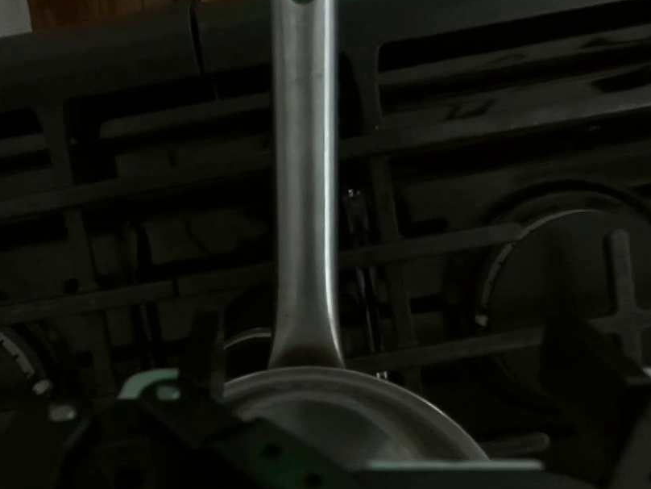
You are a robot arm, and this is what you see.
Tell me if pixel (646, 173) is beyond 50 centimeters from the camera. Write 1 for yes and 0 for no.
0
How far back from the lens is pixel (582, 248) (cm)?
Around 32.8 centimeters.
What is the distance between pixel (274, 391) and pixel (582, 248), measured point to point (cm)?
Around 20.1 centimeters.
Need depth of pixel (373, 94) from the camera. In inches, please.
Around 11.0 inches.
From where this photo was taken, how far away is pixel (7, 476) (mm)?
Around 86 millimeters.
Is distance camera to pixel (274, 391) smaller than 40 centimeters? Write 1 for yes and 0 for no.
1
